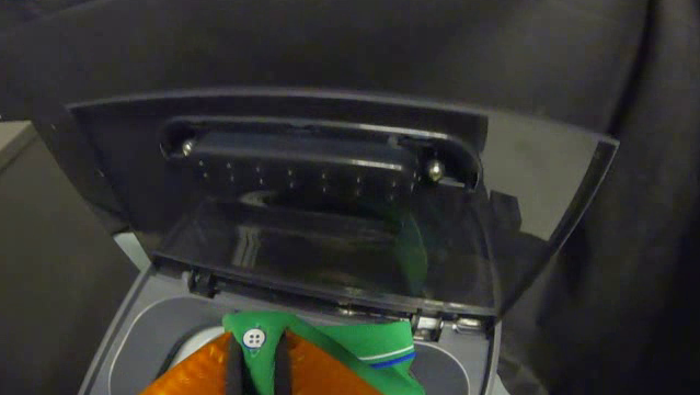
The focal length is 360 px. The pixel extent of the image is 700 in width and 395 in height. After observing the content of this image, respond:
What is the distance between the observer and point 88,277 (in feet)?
0.927

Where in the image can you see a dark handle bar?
[306, 150]

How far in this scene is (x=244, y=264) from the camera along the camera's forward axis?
1.013 ft

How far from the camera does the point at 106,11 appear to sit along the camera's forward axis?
0.479 m

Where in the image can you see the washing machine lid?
(340,221)

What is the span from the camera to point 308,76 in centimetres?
61.2

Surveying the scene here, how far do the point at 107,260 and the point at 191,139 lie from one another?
21.7 centimetres

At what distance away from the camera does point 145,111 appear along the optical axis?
0.205 m

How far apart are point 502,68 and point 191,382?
67.8cm

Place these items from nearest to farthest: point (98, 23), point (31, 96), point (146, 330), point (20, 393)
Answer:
point (20, 393) → point (146, 330) → point (98, 23) → point (31, 96)

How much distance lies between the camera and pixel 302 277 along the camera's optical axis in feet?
0.998

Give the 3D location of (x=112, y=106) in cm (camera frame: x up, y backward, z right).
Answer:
(7.4, -20.2, -16.2)

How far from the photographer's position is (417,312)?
31.3 centimetres

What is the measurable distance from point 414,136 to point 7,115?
1108 millimetres

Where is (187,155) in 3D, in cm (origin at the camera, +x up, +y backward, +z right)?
(3.3, -21.9, -10.7)

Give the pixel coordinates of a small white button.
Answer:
(254, 338)

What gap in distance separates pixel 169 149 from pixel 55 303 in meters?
0.211

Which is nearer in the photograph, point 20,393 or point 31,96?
point 20,393

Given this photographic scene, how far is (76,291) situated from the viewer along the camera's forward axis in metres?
0.265

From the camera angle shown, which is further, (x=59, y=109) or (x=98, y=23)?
(x=59, y=109)
